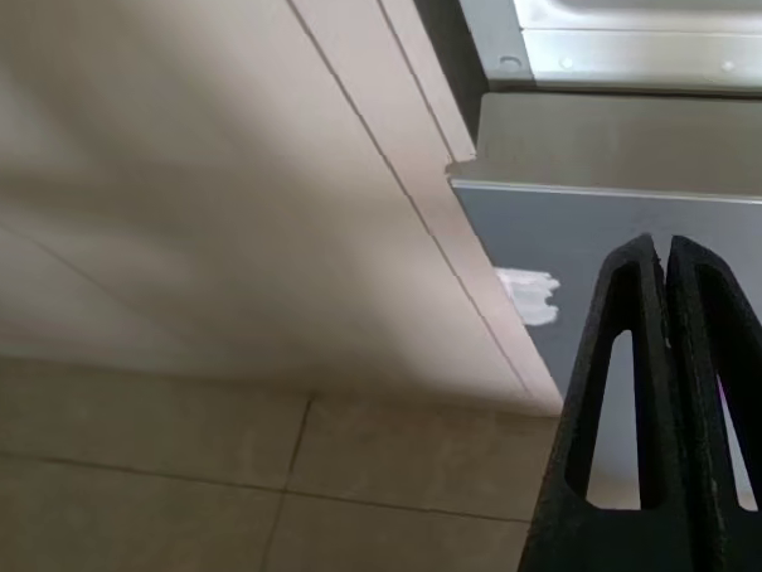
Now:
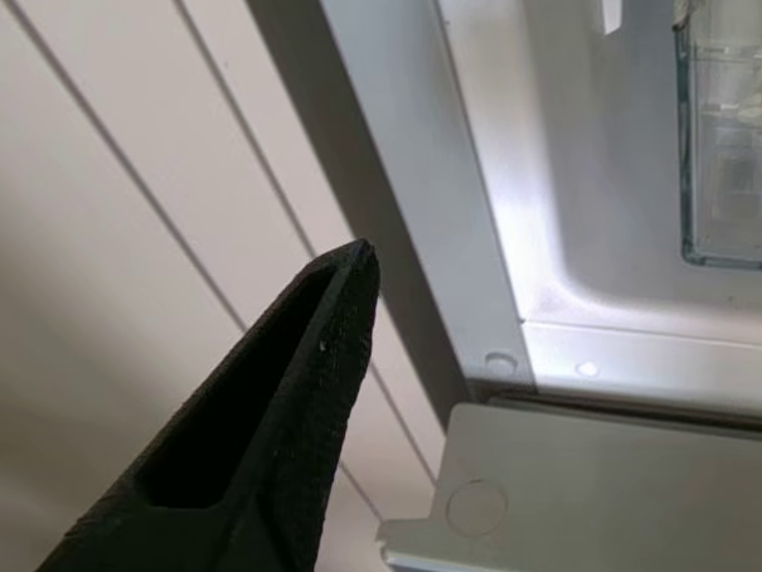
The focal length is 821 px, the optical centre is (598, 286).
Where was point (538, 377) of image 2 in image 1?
[535, 73]
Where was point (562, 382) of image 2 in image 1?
[551, 75]
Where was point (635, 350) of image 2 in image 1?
[596, 44]
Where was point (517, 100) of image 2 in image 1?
out of view
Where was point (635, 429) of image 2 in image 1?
[601, 100]
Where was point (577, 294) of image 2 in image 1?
[555, 6]
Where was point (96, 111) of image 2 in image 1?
out of view
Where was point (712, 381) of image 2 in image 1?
[648, 63]
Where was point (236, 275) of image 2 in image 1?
[322, 22]
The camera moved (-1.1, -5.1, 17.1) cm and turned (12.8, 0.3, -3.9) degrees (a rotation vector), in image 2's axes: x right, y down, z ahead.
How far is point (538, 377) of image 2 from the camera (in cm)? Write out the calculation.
In image 1: (535, 73)
Lens distortion: small
Corrected for the turn = (535, 73) rotated by (-12.8, -0.3, 3.9) degrees = (541, 257)
Disparity in y = 257 - 377 = -120 px
Pixels from centre = 257 - 286 = -29 px
Depth = (focal length * move down - pixels from centre * move ahead) / disparity = (821 * (-5.1) - (-29) * 17.1) / (-120) = (-4187.1 - (-495.9)) / (-120) = -3691.2 / (-120) = 30.8 cm
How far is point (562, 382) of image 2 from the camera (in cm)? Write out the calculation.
In image 1: (551, 75)
Lens distortion: small
Corrected for the turn = (551, 75) rotated by (-12.8, -0.3, 3.9) degrees = (556, 260)
Disparity in y = 260 - 382 = -122 px
Pixels from centre = 260 - 286 = -26 px
Depth = (focal length * move down - pixels from centre * move ahead) / disparity = (821 * (-5.1) - (-26) * 17.1) / (-122) = (-4187.1 - (-444.6)) / (-122) = -3742.5 / (-122) = 30.7 cm
